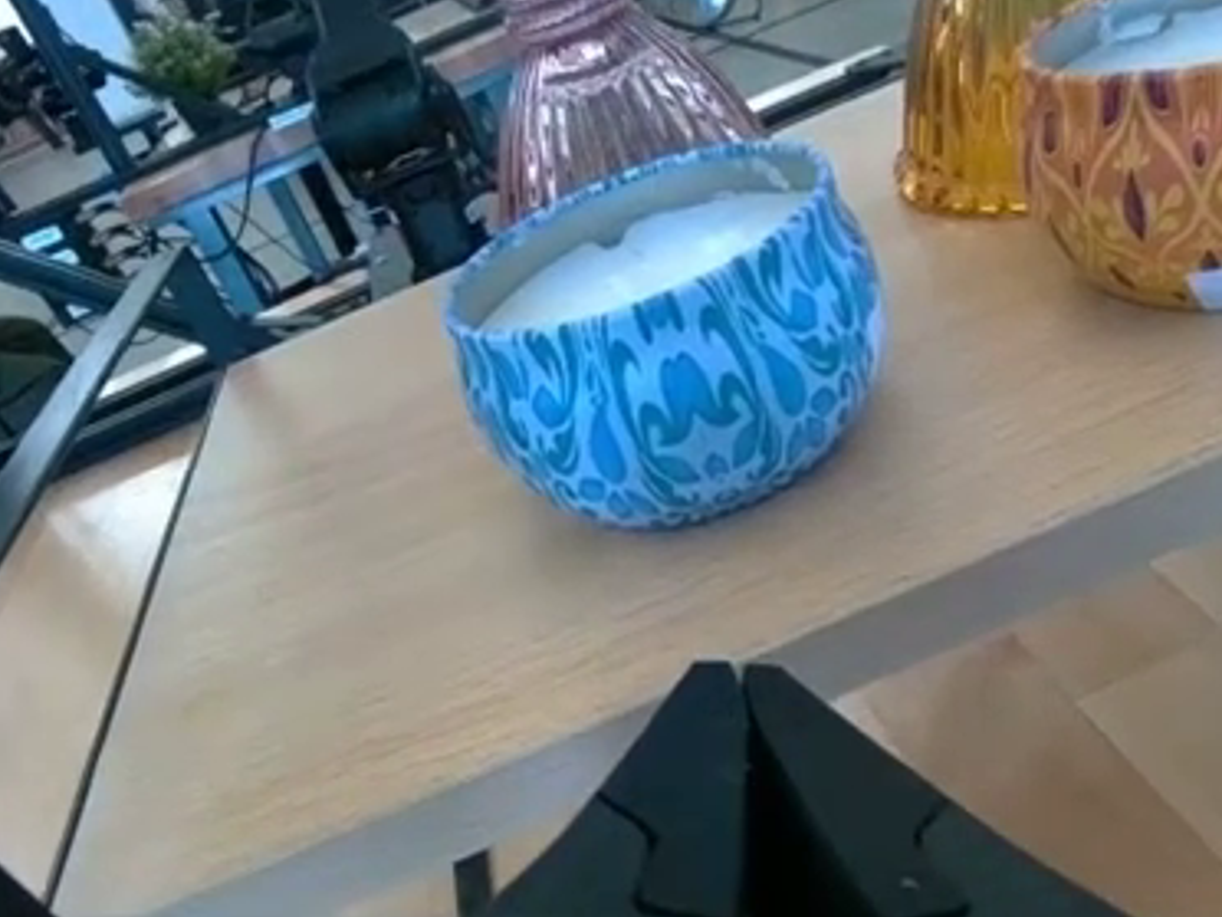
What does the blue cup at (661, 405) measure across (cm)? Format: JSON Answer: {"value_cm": 5.7}
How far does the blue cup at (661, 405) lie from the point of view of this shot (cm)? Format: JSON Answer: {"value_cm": 13.1}
